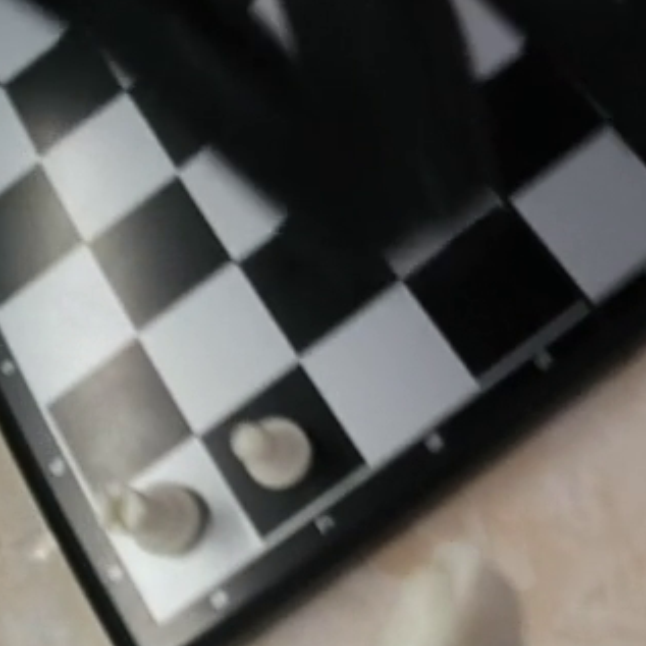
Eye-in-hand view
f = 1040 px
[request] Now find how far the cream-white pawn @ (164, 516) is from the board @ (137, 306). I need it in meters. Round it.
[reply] 0.06 meters
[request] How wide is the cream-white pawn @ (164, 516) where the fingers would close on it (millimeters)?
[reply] 16 millimeters
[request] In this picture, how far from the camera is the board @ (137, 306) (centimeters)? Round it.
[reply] 26 centimeters
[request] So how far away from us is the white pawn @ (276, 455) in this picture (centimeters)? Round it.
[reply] 23 centimeters
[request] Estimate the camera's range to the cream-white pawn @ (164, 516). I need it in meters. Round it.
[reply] 0.23 meters
